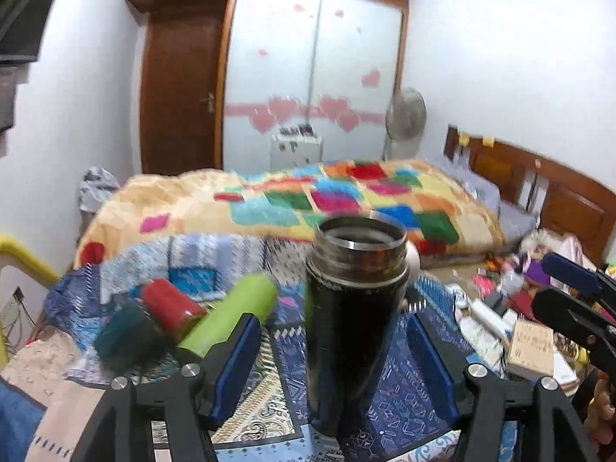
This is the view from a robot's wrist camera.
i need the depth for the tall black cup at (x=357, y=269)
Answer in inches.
Its depth is about 5 in.
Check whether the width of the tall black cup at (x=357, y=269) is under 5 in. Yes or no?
Yes
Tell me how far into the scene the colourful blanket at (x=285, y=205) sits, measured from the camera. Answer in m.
Somewhere near 0.77 m.
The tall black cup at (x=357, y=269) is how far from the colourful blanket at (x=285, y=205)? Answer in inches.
About 26 in, straight-line.
